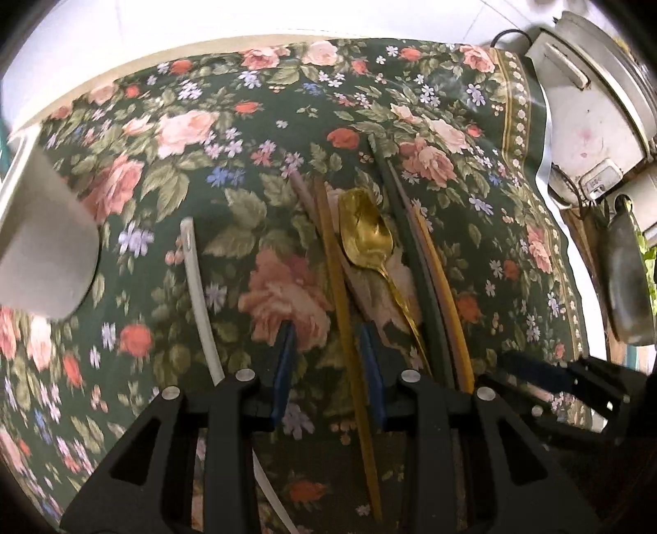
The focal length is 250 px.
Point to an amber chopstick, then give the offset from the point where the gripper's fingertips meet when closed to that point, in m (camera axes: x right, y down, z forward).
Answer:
[345, 312], offset (0.009, -0.009, 0.005)

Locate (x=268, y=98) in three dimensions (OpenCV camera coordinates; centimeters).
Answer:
(-5.5, -15.1, 18.9)

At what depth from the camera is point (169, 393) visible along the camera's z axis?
62 mm

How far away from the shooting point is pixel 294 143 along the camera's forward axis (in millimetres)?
173

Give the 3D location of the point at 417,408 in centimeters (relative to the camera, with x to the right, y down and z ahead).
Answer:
(2.7, 4.3, 6.4)

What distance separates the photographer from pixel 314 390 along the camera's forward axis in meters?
0.120

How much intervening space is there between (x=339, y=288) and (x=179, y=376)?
0.101 m

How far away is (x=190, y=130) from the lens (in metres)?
0.159

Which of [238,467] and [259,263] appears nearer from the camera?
[238,467]

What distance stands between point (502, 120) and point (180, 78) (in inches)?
14.75

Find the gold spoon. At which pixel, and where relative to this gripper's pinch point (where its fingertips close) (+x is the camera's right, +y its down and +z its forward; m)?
(366, 242), offset (0.021, -0.047, 0.011)

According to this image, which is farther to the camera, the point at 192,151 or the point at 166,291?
the point at 192,151

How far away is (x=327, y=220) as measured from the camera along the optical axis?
15.3cm

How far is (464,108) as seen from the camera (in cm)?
22.7

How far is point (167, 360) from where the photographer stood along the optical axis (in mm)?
107

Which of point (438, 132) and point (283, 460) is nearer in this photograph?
point (283, 460)

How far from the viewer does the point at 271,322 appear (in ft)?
0.419

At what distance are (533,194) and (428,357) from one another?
270 millimetres

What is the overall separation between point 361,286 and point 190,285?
0.097m
